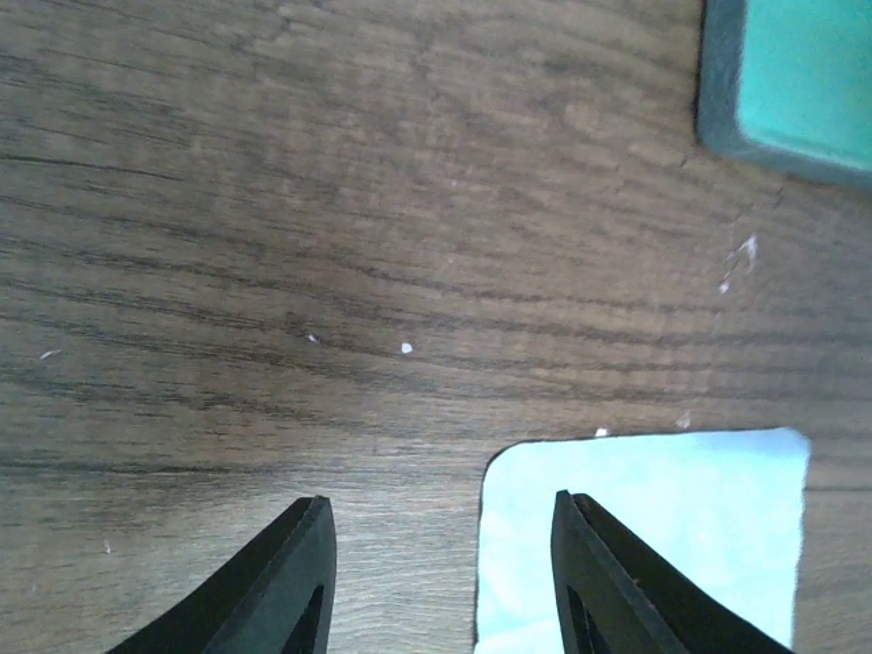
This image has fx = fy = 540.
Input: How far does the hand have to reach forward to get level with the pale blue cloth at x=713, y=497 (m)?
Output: Close to 0.07 meters.
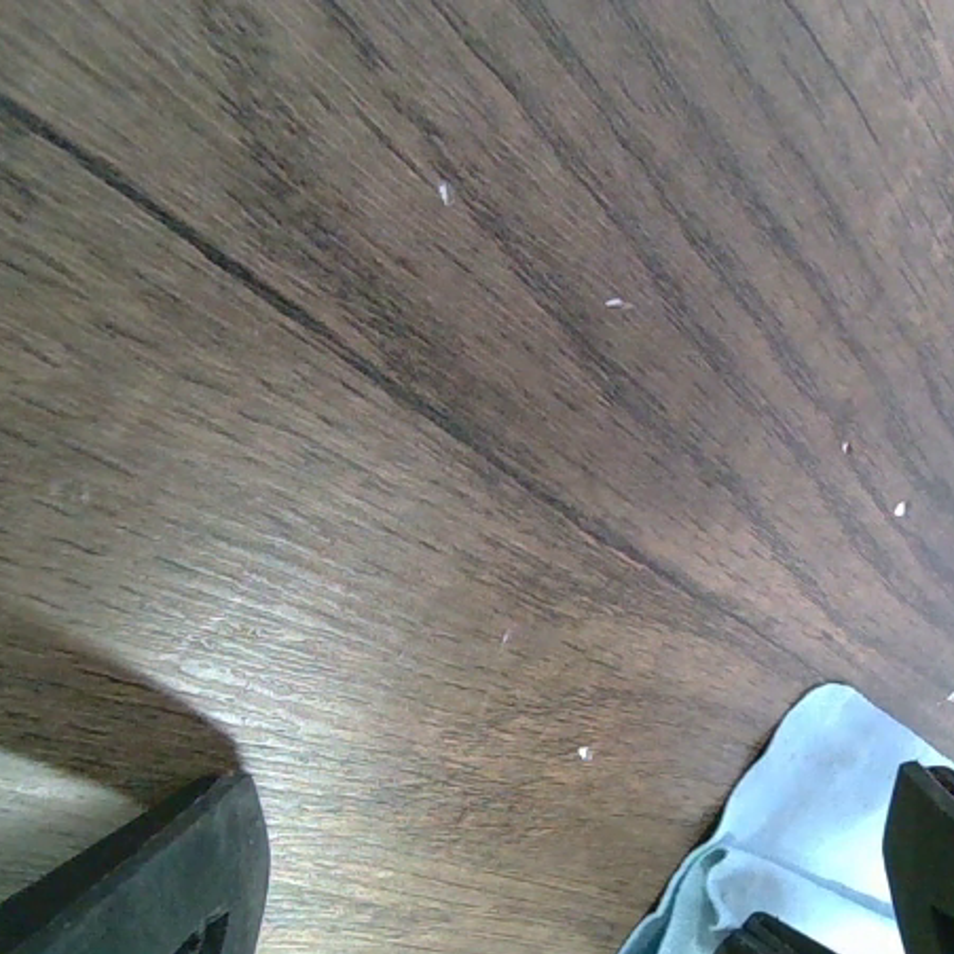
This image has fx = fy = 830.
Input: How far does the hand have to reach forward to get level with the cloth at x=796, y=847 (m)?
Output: Close to 0.06 meters.
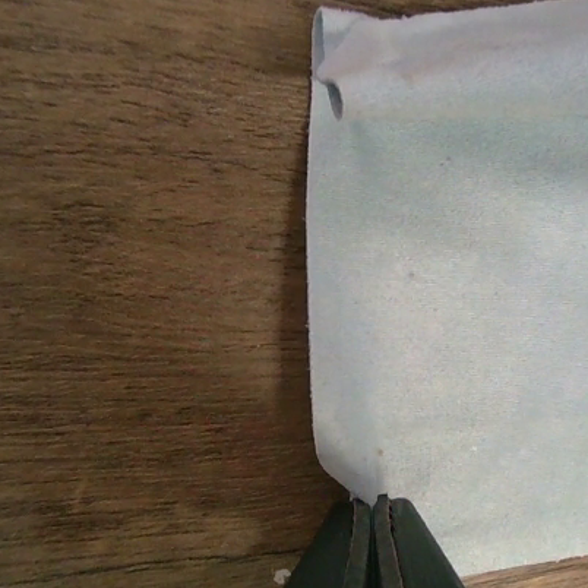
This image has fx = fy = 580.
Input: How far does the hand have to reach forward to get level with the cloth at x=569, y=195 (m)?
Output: Close to 0.03 meters.
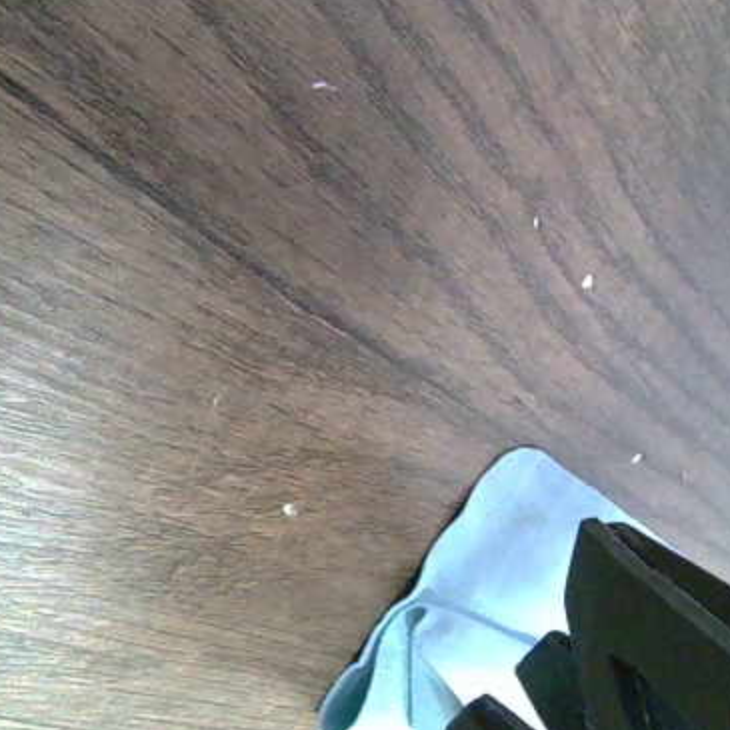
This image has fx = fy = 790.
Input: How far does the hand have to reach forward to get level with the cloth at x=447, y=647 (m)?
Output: Close to 0.05 meters.
